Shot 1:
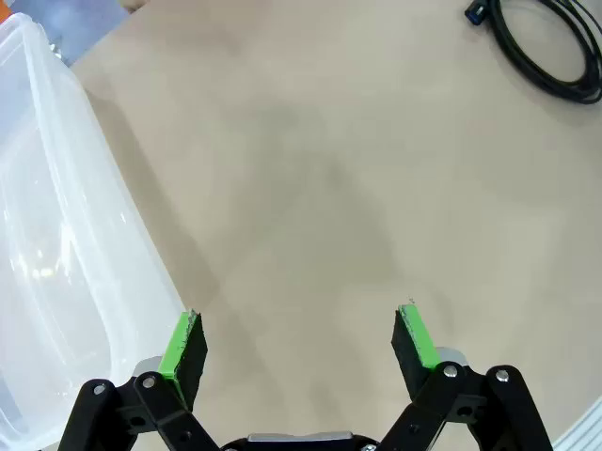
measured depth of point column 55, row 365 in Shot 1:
9.9 inches
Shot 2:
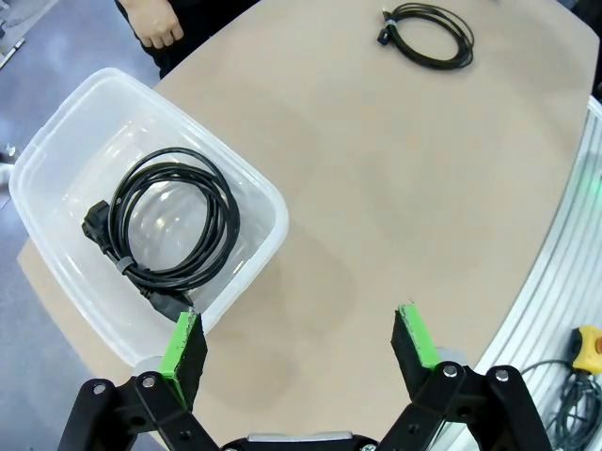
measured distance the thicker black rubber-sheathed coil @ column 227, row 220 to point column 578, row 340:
20.2 inches
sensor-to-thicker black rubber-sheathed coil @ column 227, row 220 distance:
14.3 inches
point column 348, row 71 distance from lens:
18.3 inches
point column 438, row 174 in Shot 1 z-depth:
9.4 inches
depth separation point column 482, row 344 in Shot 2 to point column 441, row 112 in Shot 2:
3.2 inches
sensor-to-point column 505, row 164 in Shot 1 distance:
9.2 inches
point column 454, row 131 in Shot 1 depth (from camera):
9.5 inches
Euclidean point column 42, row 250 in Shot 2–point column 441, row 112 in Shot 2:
21.2 inches
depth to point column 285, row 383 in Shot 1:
9.4 inches
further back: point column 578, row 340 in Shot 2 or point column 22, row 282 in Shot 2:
point column 22, row 282 in Shot 2
